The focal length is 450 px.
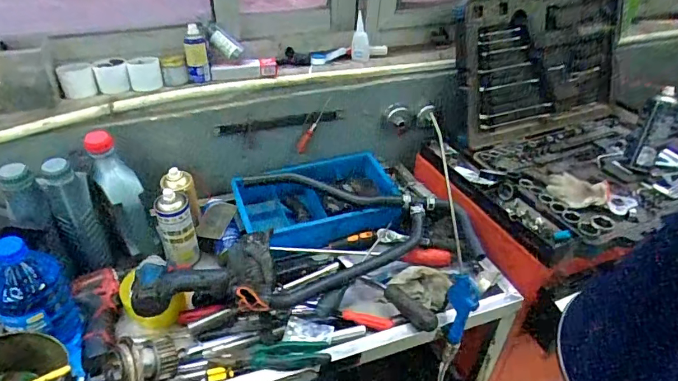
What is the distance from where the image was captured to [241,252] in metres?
0.775

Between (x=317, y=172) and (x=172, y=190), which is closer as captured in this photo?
(x=172, y=190)

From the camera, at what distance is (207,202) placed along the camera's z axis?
3.284 ft

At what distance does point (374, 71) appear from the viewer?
1.088 meters

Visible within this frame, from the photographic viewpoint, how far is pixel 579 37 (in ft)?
4.298

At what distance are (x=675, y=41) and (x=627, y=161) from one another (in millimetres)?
703

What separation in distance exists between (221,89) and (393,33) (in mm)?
429

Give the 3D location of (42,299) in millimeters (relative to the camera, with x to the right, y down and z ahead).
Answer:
(-452, 165, 654)

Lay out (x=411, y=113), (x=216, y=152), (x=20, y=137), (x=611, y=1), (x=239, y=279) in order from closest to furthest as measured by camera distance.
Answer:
(x=239, y=279), (x=20, y=137), (x=216, y=152), (x=411, y=113), (x=611, y=1)

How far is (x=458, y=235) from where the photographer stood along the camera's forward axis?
94.2 cm

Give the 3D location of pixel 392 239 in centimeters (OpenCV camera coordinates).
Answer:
(11.6, 10.9, 98.7)

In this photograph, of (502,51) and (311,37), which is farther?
(502,51)

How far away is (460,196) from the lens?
0.975 meters

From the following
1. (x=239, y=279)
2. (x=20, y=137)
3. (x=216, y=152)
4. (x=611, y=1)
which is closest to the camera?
(x=239, y=279)

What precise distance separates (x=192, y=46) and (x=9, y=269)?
0.497 metres

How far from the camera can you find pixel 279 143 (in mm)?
1067

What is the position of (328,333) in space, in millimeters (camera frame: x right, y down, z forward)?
(-19, 248, 772)

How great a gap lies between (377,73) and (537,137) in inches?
18.95

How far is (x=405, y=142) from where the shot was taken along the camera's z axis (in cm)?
123.5

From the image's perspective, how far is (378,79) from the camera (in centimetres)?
108.1

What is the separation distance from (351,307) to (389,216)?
0.715 feet

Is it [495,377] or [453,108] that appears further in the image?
[453,108]

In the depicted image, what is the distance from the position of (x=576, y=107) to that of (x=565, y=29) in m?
0.220
